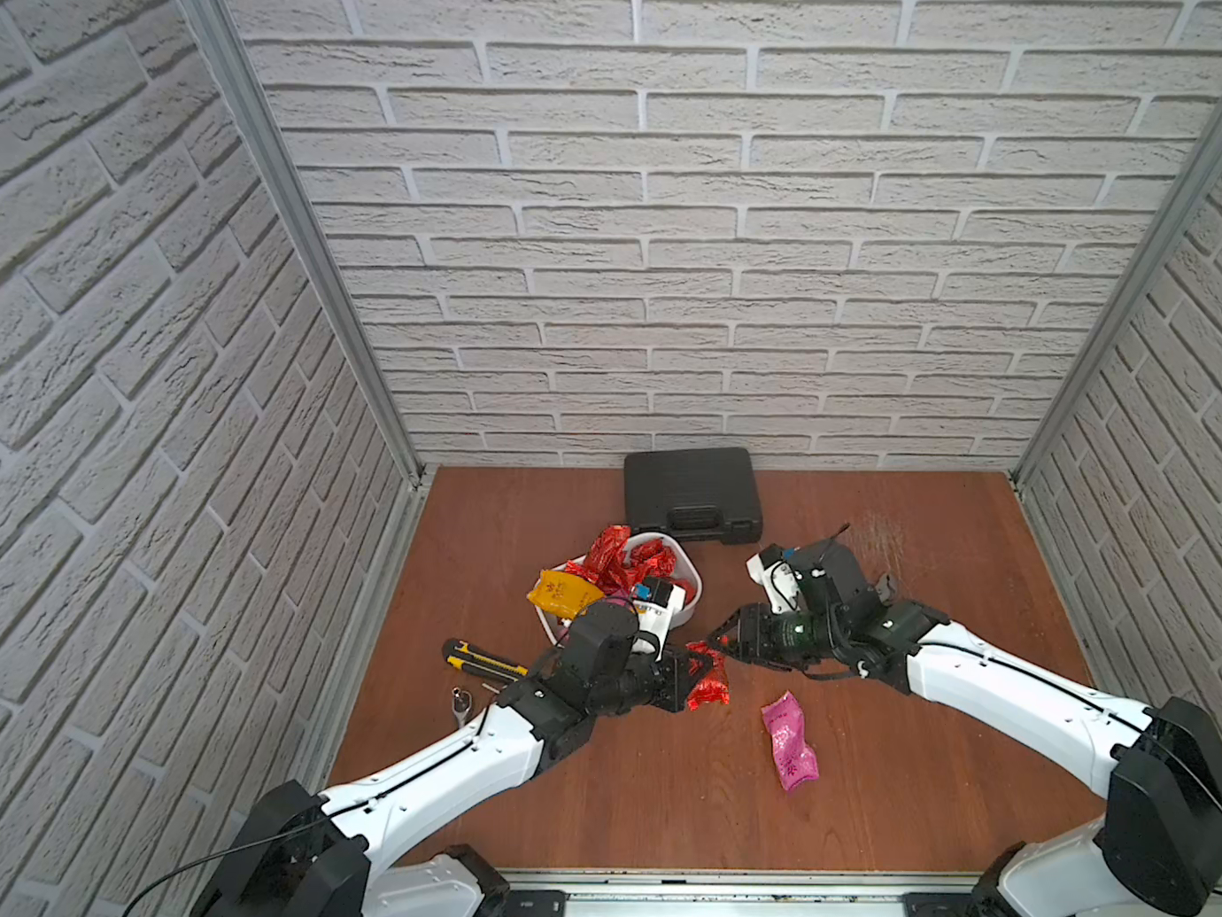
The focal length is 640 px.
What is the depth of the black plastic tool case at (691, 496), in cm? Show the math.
True span ≈ 24.0 cm
Endpoints: (625, 496), (757, 496)
Span in the image = 757 - 625 = 132 px
Depth = focal length × true span / span in the image = 640 × 24.0 / 132 = 116.4 cm
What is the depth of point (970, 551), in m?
1.120
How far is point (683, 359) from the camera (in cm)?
108.4
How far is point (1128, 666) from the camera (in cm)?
98.0
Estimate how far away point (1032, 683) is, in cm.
51.7
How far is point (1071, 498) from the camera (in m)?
1.131
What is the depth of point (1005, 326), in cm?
103.8
